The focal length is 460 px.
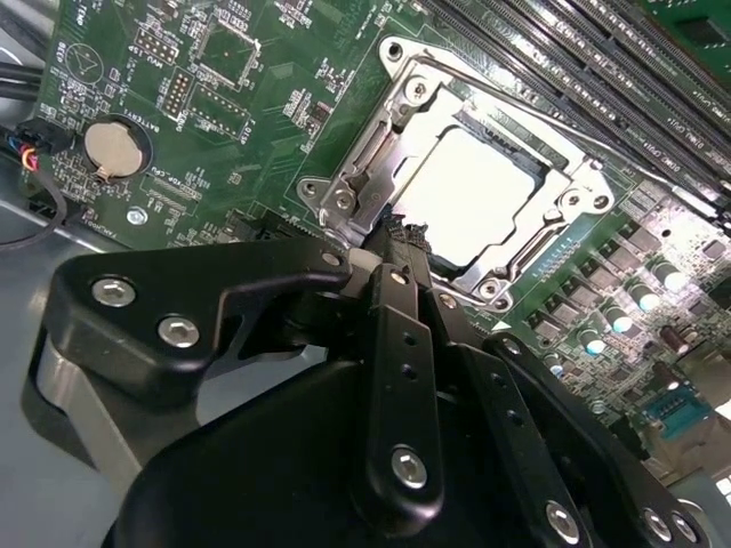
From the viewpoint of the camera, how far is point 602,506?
83 millimetres

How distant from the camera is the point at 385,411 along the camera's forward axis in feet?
0.231

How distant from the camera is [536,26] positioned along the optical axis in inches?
5.45

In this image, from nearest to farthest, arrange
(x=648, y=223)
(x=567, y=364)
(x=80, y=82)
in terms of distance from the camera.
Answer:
(x=80, y=82) → (x=648, y=223) → (x=567, y=364)

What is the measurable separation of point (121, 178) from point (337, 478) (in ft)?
0.488

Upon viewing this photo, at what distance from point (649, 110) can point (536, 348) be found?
4.22 inches

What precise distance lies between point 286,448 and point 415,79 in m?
0.119

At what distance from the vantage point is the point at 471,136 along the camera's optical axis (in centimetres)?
15.0

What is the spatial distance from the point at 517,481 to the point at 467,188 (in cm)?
11.1

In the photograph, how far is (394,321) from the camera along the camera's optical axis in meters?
0.096

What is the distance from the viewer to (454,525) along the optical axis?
2.56 inches

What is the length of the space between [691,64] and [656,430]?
171 mm

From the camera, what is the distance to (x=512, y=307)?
0.195m

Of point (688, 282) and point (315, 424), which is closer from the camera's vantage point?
point (315, 424)

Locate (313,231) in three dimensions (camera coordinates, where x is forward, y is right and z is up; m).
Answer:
(0.179, -0.020, 0.016)

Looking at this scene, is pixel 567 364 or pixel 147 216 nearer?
pixel 147 216

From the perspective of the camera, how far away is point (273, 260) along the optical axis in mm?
99

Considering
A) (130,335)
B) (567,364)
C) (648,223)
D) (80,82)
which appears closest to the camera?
(130,335)

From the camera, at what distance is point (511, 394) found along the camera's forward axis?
90 millimetres

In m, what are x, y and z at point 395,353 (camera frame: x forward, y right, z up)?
(0.086, 0.006, -0.015)

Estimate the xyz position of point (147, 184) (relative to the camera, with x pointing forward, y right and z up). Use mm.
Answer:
(171, -82, 33)

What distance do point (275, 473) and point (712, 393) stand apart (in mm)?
204

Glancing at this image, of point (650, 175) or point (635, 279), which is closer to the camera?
point (650, 175)
